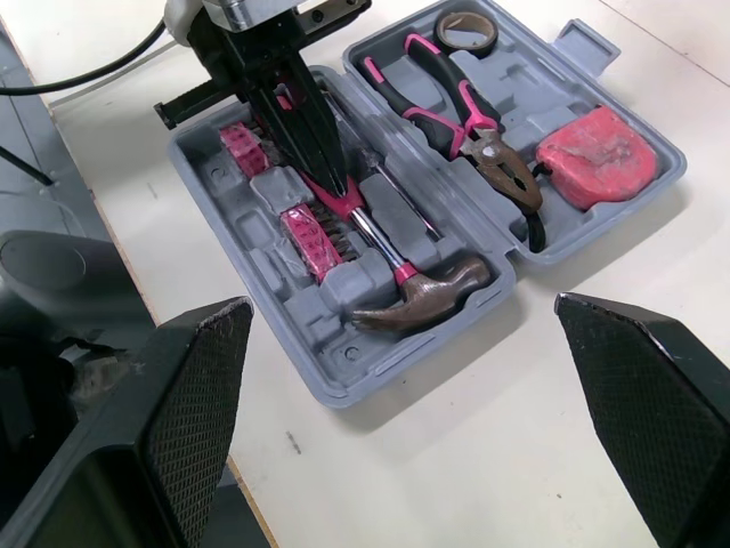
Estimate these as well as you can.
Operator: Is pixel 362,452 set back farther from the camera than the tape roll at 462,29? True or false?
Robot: false
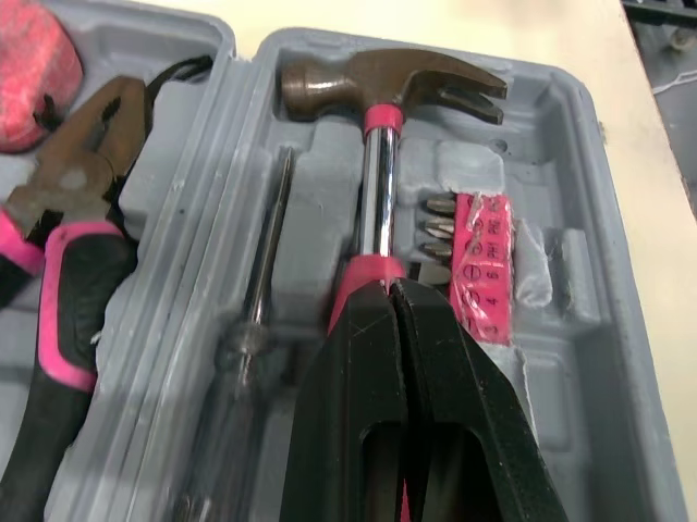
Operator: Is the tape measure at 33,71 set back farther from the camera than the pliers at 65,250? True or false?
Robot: true
